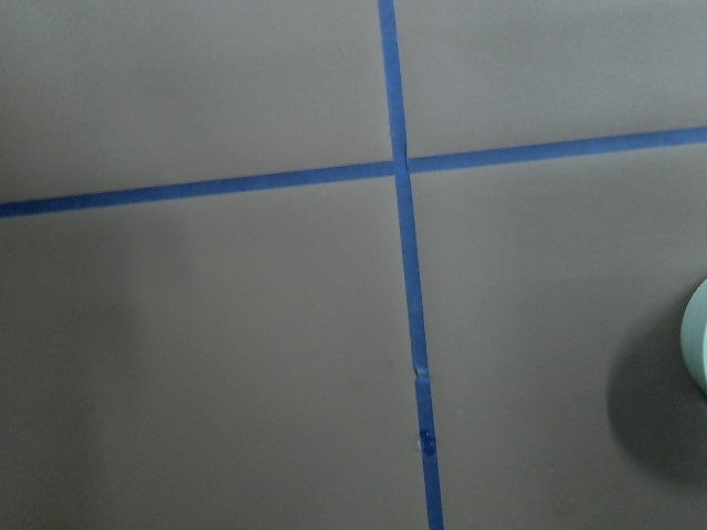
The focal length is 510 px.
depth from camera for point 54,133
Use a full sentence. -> The range from the camera to point 54,133 is 13.5 inches.
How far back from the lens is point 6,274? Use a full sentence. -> Point 6,274 appears at a camera distance of 13.8 inches.
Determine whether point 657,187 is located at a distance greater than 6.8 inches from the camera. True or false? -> true
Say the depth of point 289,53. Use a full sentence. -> Seen from the camera, point 289,53 lies at a depth of 12.9 inches.
